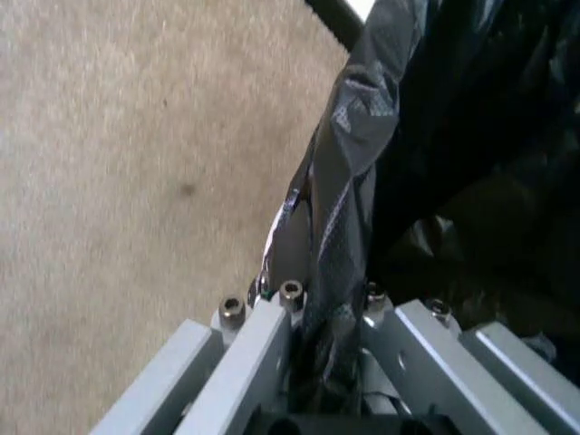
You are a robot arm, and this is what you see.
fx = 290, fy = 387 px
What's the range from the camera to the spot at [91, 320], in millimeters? 333 millimeters.
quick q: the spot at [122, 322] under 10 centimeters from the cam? No.
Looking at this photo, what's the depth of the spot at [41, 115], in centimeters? 32.5 centimeters.
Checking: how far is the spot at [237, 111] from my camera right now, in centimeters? 43.2 centimeters.
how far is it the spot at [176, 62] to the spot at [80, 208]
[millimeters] 185 millimeters.
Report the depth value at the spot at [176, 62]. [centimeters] 39.6 centimeters.
